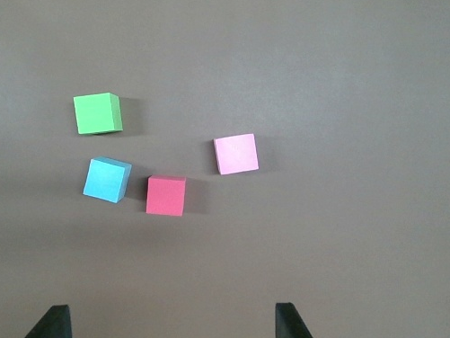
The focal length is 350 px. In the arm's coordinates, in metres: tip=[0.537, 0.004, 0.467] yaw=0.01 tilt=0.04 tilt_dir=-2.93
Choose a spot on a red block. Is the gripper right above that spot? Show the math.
Red block: pixel (165, 190)
Going straight down, the gripper lands at: (198, 182)
Gap right in the image: about -0.053 m
Gap up in the image: about -0.004 m
Image right, in the arm's axes = (cos(yaw), sin(yaw)) = (cos(0.01), sin(0.01)) = (1.000, 0.010)
Image up, in the arm's axes = (-sin(yaw), cos(yaw)) = (-0.010, 1.000)
Move = gap right * image right + gap up * image up = -0.053 * (1.000, 0.010) + (-0.004) * (-0.010, 1.000) = (-0.053, -0.005) m
New position = tip + move = (0.537, 0.004) + (-0.053, -0.005) = (0.484, -0.001) m
Distance to move = sqrt((-0.053)^2 + (-0.005)^2) = 0.053 m
Lined up (within 0.02 m)? 0.053 >= 0.02, so no
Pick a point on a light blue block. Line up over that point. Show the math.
Light blue block: pixel (108, 176)
Going straight down, the gripper lands at: (198, 182)
Gap right in the image: about -0.148 m
Gap up in the image: about 0.019 m
Image right, in the arm's axes = (cos(yaw), sin(yaw)) = (cos(0.01), sin(0.01)) = (1.000, 0.010)
Image up, in the arm's axes = (-sin(yaw), cos(yaw)) = (-0.010, 1.000)
Move = gap right * image right + gap up * image up = -0.148 * (1.000, 0.010) + 0.019 * (-0.010, 1.000) = (-0.148, 0.018) m
New position = tip + move = (0.537, 0.004) + (-0.148, 0.018) = (0.389, 0.022) m
Distance to move = sqrt((-0.148)^2 + 0.018^2) = 0.149 m
Lined up already (within 0.02 m)? 0.149 >= 0.02, so no
